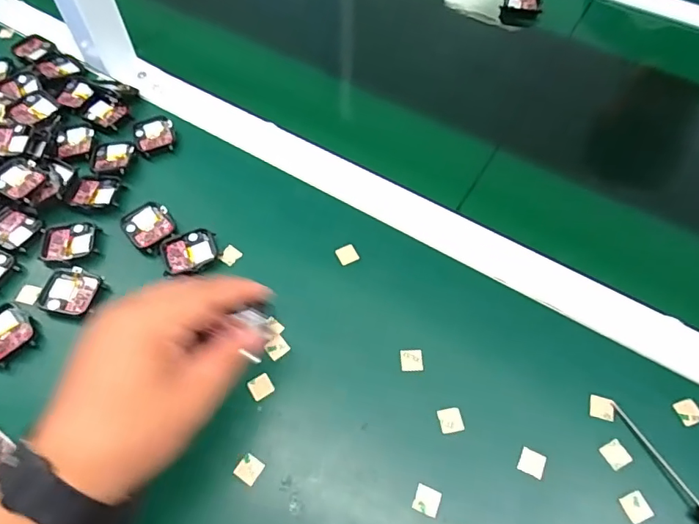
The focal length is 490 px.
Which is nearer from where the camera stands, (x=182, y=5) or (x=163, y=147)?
(x=163, y=147)

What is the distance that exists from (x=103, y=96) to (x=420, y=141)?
118.0 cm

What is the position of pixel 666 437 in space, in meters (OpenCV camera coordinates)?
(0.218, 0.121, 0.340)

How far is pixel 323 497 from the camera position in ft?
1.028

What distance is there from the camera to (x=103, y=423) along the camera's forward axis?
9.07 inches

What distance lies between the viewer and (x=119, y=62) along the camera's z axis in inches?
20.02

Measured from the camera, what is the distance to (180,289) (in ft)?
0.893

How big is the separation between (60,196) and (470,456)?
38.9 cm

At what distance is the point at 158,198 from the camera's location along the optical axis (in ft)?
1.404

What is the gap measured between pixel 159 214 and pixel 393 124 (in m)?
1.260

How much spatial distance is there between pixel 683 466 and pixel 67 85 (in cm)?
63.1

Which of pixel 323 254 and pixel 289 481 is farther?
pixel 323 254

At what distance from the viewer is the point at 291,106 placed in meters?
1.425

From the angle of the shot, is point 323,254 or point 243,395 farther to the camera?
point 323,254

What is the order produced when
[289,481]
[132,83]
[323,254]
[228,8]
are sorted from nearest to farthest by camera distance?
1. [289,481]
2. [323,254]
3. [132,83]
4. [228,8]

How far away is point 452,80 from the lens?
143.9 centimetres

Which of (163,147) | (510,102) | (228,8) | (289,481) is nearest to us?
(289,481)

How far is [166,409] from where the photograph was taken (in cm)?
24.8

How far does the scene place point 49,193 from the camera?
1.345 feet

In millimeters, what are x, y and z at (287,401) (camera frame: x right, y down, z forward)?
(-44, 99, 343)

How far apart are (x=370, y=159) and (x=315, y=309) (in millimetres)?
1303

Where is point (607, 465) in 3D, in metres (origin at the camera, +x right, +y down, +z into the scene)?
(0.169, 0.134, 0.323)

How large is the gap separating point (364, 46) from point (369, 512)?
1.466 m
